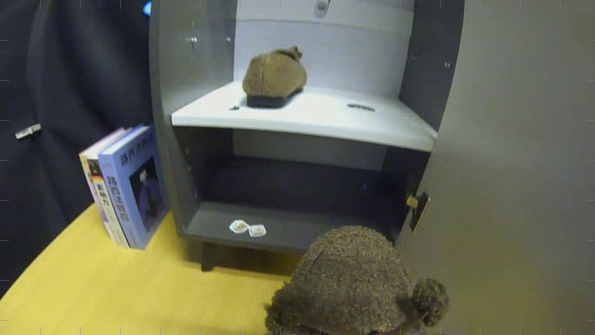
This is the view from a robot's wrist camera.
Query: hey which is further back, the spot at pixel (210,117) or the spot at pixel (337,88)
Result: the spot at pixel (337,88)
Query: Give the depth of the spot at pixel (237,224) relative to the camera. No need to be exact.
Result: 44 centimeters
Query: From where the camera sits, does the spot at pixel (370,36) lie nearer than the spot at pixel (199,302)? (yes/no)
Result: no
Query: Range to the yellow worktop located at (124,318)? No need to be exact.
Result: 35 centimeters
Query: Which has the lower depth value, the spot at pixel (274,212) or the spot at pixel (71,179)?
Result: the spot at pixel (274,212)
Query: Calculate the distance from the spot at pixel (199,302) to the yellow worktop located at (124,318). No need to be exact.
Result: 14 centimeters
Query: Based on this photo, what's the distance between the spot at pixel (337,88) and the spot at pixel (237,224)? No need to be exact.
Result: 37 centimeters
